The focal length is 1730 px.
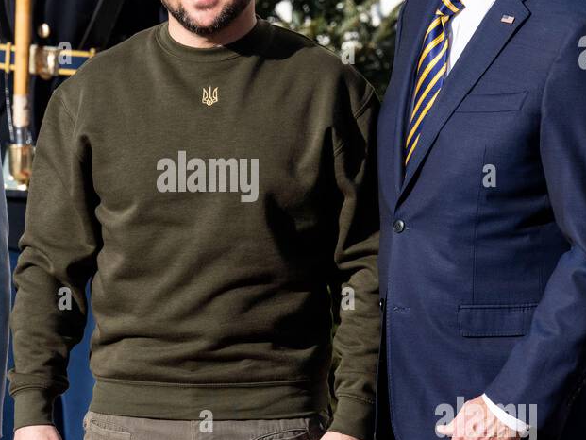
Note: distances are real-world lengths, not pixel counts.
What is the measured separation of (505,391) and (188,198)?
0.66 meters

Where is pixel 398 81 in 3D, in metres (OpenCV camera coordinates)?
(0.20, -0.26, 3.26)

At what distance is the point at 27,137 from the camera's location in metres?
4.37

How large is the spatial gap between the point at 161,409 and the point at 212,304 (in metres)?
0.21

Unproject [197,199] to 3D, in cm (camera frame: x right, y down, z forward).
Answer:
(-17, -4, 311)

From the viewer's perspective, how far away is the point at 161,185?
3.13 metres

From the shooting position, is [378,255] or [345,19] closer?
[378,255]

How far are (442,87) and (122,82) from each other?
23.4 inches

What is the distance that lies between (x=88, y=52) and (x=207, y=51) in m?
1.21

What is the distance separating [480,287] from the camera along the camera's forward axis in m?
3.09

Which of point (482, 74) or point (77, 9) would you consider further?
point (77, 9)

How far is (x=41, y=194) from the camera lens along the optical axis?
128 inches

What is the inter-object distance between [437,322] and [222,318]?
1.27ft

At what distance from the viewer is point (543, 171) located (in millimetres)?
3074

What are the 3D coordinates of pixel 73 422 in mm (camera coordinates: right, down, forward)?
(-543, 500, 4248)

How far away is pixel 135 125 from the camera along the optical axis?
3165 mm

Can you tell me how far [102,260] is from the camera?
10.5 ft

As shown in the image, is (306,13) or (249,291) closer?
(249,291)

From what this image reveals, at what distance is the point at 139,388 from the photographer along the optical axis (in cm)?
315

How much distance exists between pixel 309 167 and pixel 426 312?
335mm

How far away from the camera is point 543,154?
303 centimetres
